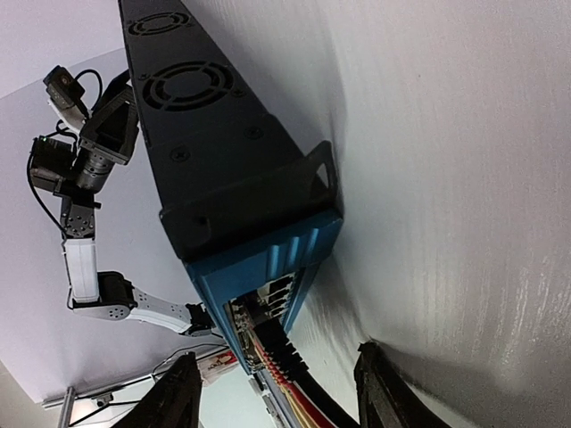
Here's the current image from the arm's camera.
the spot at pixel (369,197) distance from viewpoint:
0.07 meters
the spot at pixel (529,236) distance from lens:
0.03 meters
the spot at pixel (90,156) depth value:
0.36 meters
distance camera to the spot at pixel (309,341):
0.18 meters
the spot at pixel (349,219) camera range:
0.08 meters
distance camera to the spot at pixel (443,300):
0.06 meters
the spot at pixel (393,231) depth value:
0.07 meters
